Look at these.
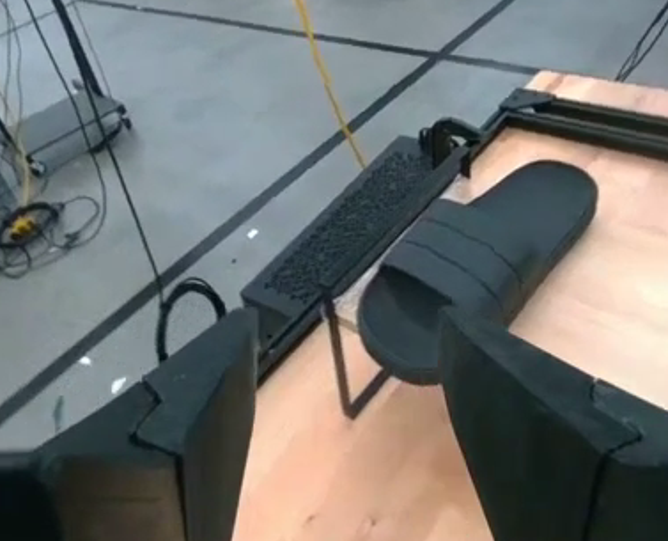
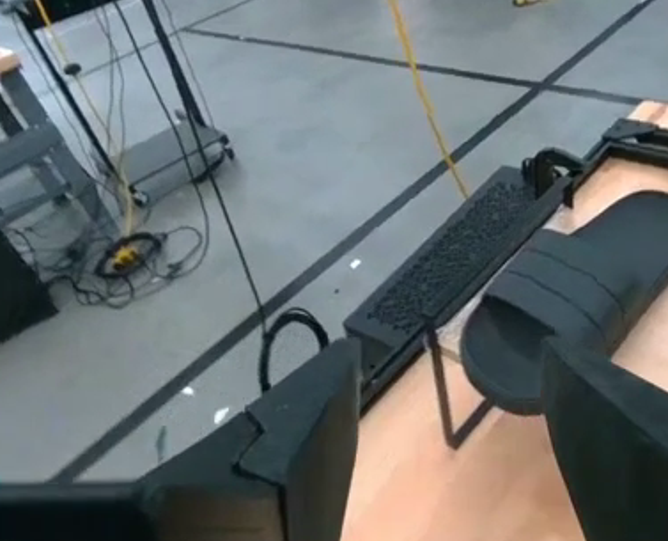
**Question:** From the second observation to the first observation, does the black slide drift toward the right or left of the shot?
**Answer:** Left.

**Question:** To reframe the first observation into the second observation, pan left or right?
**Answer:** Left.

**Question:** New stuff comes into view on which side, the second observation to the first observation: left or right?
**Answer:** Right.

